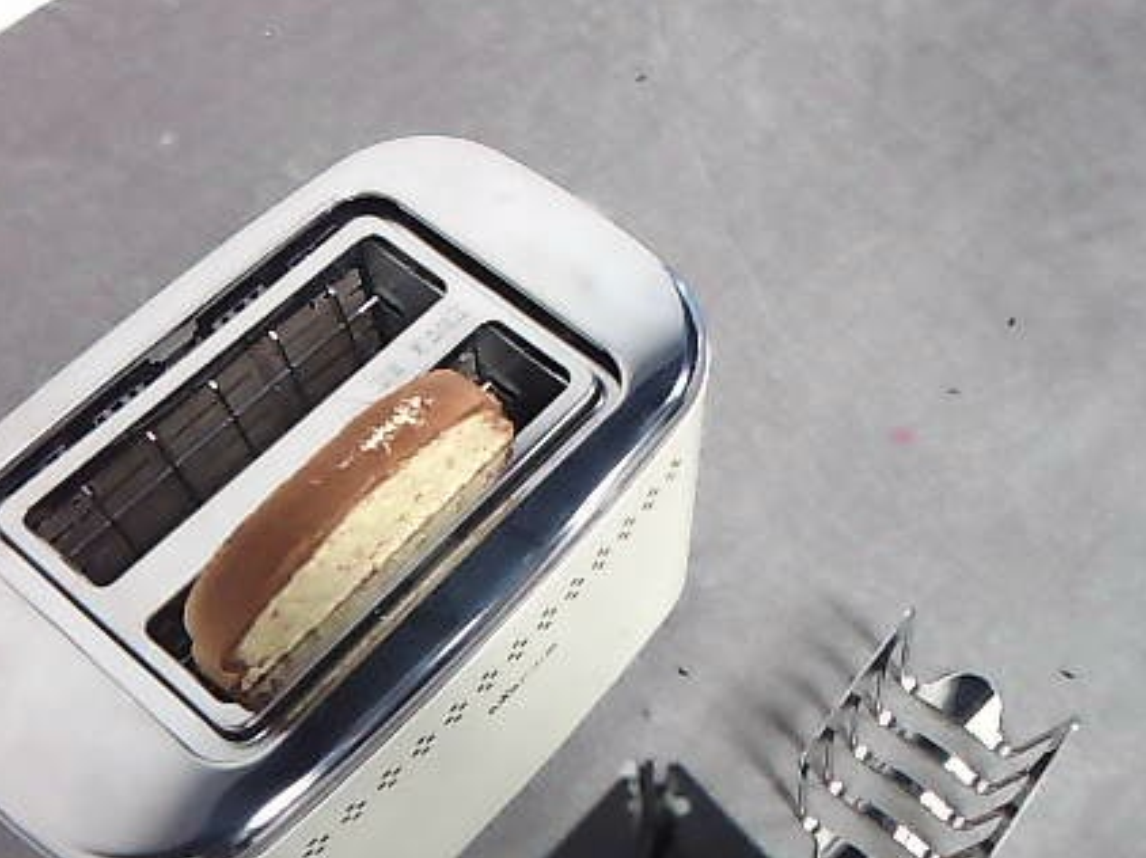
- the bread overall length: 10.6 cm
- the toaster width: 24.8 cm
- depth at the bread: 32.8 cm
